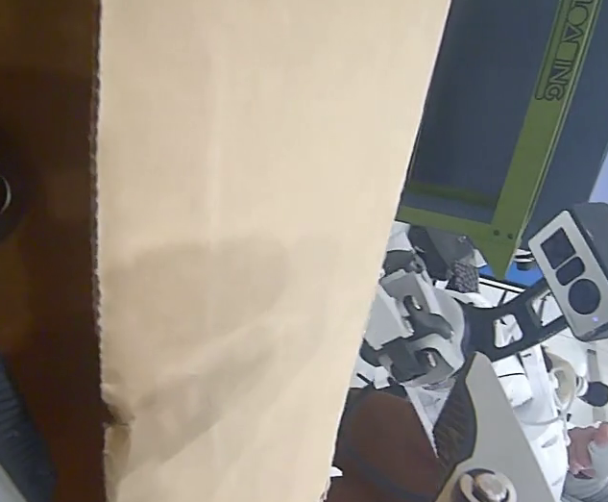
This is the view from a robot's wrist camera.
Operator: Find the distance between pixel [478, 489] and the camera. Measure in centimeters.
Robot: Maybe 8.2 cm.
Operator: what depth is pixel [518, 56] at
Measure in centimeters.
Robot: Depth: 128.8 cm.
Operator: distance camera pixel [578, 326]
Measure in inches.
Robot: I'd estimate 9.9 in.
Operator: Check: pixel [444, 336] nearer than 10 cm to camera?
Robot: No.
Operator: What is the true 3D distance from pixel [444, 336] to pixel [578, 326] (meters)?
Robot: approx 0.065 m
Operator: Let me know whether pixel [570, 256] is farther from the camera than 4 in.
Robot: Yes.
